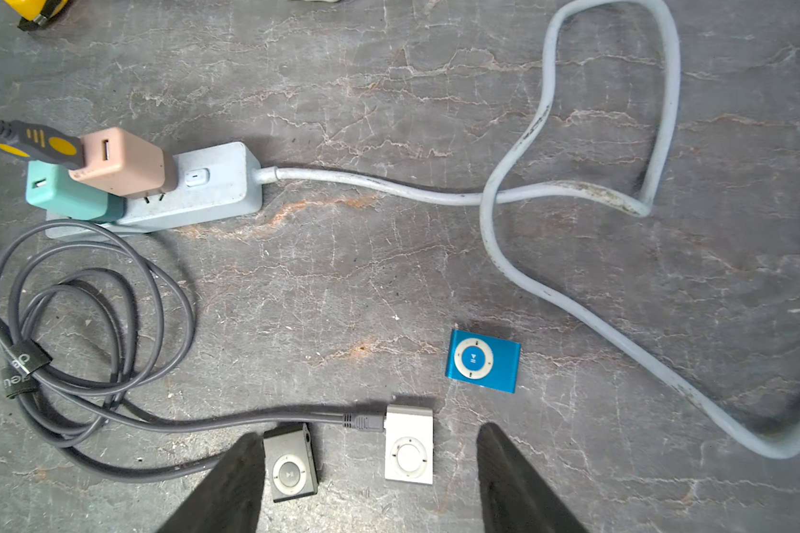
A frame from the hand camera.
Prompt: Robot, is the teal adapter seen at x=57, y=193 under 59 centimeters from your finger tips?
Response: Yes.

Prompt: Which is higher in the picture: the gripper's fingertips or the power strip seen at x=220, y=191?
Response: The power strip seen at x=220, y=191.

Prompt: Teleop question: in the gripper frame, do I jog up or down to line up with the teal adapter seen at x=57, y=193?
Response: up

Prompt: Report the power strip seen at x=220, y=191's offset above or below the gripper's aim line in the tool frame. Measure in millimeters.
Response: 35 up

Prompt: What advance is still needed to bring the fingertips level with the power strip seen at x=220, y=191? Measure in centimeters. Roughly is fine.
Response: 17

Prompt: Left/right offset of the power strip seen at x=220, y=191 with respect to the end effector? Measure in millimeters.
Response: 105 to the left

